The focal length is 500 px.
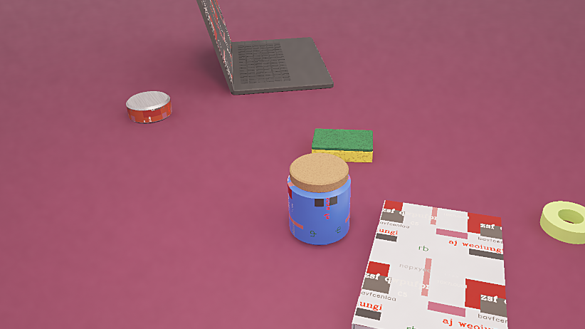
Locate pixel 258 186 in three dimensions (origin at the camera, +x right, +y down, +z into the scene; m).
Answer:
(-0.053, 0.035, 0.788)

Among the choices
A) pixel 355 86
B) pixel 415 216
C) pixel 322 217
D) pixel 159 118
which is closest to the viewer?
pixel 322 217

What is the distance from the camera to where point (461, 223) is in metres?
0.67

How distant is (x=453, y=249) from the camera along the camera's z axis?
2.043ft

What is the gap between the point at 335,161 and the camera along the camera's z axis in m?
0.66

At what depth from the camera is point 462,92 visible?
106.8 centimetres

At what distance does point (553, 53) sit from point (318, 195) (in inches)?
37.15

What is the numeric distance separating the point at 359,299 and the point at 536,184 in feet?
1.26

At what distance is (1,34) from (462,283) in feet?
4.98

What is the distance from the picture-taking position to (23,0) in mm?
1879

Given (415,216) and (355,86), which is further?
(355,86)

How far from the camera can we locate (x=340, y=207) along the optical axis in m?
0.64

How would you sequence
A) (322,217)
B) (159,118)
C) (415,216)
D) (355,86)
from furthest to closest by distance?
(355,86), (159,118), (415,216), (322,217)

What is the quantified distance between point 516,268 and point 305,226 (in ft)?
0.87

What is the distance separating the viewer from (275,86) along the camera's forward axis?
109.3 centimetres

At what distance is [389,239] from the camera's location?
0.64 meters

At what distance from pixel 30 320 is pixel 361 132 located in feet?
1.84

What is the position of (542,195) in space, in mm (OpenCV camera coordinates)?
(373, 46, 744)

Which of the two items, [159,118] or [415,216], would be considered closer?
[415,216]

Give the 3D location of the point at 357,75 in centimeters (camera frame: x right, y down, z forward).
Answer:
(15.1, -20.8, 116.6)

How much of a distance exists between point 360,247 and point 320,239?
54 mm

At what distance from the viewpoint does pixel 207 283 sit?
2.019ft
